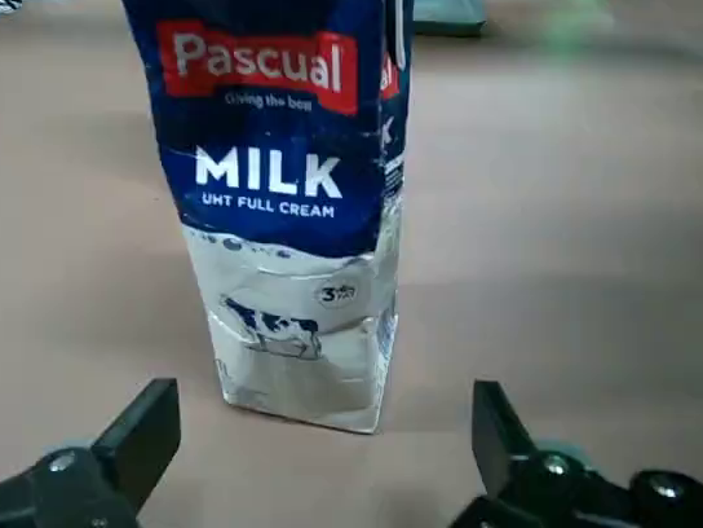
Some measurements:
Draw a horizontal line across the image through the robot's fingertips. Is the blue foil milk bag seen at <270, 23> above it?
Yes.
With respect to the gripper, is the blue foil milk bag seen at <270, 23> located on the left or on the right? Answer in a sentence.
With the gripper as reference, the blue foil milk bag seen at <270, 23> sits to the left.
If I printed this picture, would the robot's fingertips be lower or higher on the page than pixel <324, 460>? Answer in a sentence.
The robot's fingertips are higher in the picture.
